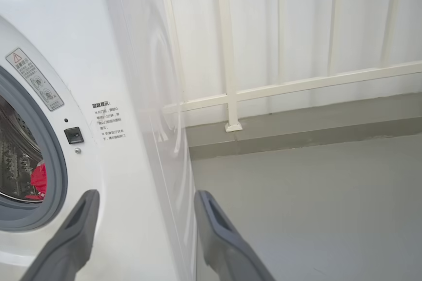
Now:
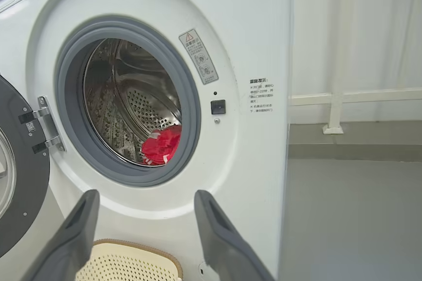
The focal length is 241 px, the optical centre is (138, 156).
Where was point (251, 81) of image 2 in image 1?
[93, 106]
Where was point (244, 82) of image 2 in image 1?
[86, 107]
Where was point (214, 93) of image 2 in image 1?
[65, 120]
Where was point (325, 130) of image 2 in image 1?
[227, 128]
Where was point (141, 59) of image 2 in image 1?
hidden
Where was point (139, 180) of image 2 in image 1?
[22, 224]
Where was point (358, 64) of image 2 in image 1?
[245, 64]
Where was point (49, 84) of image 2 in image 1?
out of view
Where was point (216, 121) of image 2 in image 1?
[77, 151]
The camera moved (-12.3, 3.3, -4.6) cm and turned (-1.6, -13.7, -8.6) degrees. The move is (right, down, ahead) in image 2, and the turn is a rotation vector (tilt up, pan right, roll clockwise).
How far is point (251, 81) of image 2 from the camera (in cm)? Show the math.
Match in image 1: (93, 106)
Lens distortion: small
Corrected for the turn = (93, 106) rotated by (1.6, 13.7, 8.6) degrees = (159, 98)
Disparity in x = 159 - 251 = -92 px
Pixels from centre = 159 - 138 = 21 px
Depth = (focal length * move right - pixels from centre * move ahead) / disparity = (241 * (-12.3) - 21 * (-4.6)) / (-92) = (-2964.3 - (-96.6)) / (-92) = -2867.7 / (-92) = 31.2 cm
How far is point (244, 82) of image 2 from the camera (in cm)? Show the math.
Match in image 1: (86, 107)
Lens distortion: small
Corrected for the turn = (86, 107) rotated by (1.6, 13.7, 8.6) degrees = (152, 98)
Disparity in x = 152 - 244 = -92 px
Pixels from centre = 152 - 138 = 14 px
Depth = (focal length * move right - pixels from centre * move ahead) / disparity = (241 * (-12.3) - 14 * (-4.6)) / (-92) = (-2964.3 - (-64.4)) / (-92) = -2899.9 / (-92) = 31.5 cm
